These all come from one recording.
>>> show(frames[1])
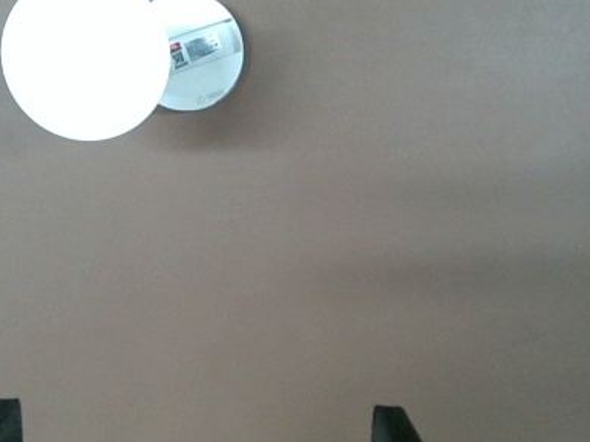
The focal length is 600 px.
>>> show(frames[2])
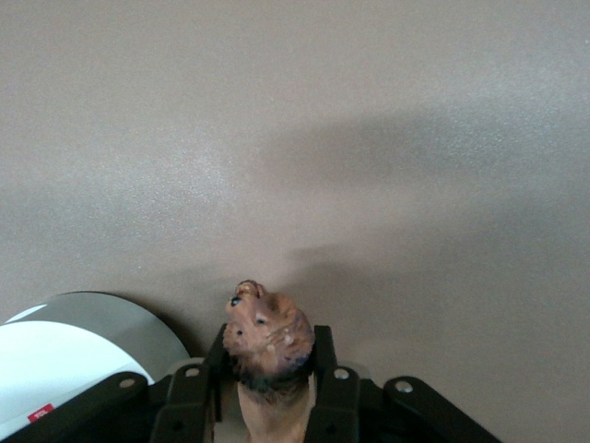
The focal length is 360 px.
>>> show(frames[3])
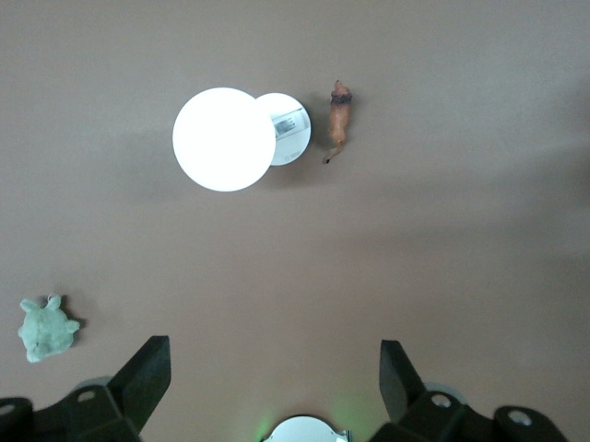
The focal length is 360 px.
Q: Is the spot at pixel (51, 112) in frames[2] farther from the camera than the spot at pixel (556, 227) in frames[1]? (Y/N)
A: N.
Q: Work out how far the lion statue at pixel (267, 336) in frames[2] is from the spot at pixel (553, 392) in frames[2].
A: 172 millimeters.
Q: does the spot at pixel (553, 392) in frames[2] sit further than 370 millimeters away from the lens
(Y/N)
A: N.
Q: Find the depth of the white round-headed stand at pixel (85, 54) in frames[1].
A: 402 millimeters.
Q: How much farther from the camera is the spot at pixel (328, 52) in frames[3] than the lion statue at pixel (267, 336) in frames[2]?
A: 477 millimeters.
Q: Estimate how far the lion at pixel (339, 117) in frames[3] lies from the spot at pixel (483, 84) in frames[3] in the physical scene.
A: 266 millimeters.
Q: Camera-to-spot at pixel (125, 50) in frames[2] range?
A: 170 millimeters.
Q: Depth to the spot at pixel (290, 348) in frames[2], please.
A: 125 millimeters.
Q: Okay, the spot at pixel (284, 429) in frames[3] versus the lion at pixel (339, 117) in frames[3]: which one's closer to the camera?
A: The lion at pixel (339, 117) in frames[3].
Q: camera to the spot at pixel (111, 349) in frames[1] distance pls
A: 678 millimeters.
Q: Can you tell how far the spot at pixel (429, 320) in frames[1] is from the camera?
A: 700 millimeters.
